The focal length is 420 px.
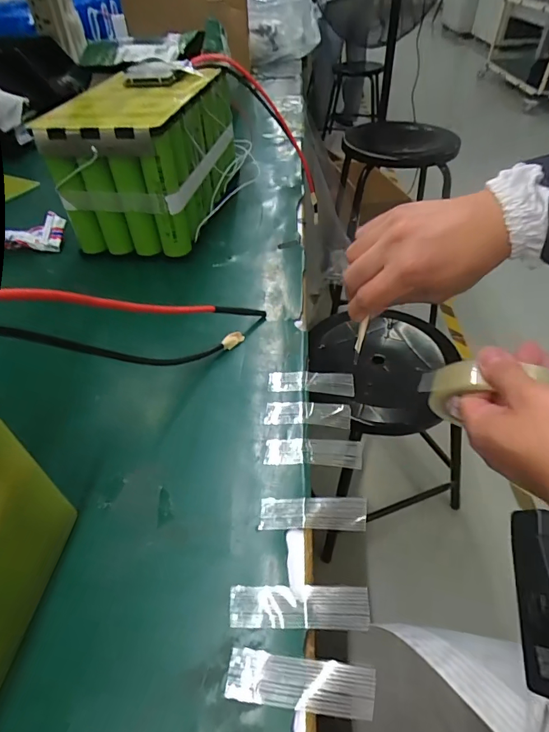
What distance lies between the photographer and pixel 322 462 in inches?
11.62

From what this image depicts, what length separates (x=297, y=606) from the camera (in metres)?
0.227

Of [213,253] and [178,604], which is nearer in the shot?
[178,604]

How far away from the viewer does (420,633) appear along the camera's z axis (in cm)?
38.1

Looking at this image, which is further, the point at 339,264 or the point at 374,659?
the point at 339,264

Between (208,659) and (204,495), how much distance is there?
9.2 cm

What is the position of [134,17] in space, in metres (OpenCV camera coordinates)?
(-0.351, -0.874, 1.064)

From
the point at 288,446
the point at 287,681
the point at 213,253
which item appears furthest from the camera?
the point at 213,253

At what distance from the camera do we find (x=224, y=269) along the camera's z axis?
0.475m

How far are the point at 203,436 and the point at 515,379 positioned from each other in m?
0.219

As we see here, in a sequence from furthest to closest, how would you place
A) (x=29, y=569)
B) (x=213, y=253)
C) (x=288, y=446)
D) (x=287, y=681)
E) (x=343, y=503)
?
(x=213, y=253) → (x=288, y=446) → (x=343, y=503) → (x=29, y=569) → (x=287, y=681)

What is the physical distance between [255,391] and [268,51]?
121.2 cm

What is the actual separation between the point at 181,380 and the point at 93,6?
1.299 m

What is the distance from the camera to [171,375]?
1.162 feet

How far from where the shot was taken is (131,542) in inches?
10.12

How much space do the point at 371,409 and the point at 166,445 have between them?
48.7 cm

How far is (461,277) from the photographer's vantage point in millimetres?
315

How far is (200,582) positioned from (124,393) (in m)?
0.165

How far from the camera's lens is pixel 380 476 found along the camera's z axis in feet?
3.506

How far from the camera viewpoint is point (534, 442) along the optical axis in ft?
0.796

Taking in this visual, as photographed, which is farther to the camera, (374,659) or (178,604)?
(374,659)

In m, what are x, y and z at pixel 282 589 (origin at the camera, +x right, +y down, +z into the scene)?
(0.004, 0.123, 0.233)

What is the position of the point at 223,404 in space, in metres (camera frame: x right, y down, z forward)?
(-0.040, 0.030, 0.336)
